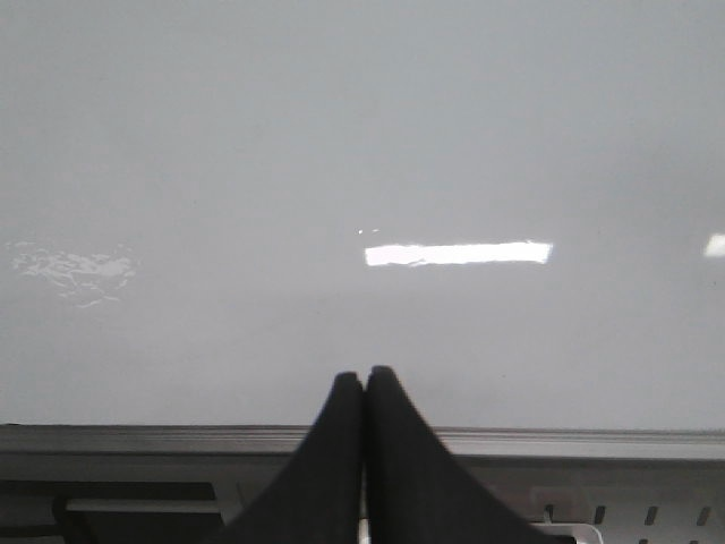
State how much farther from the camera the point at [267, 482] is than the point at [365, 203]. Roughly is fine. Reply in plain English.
The point at [267, 482] sits 67 mm further back.
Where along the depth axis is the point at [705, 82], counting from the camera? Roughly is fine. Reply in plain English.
I'd estimate 348 mm.
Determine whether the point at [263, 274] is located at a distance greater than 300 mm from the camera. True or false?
true
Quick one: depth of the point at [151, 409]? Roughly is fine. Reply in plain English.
Depth: 383 mm.
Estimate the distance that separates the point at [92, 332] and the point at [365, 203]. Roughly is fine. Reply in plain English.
Close to 210 mm.
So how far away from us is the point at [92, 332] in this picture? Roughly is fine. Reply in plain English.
It's roughly 388 mm from the lens.
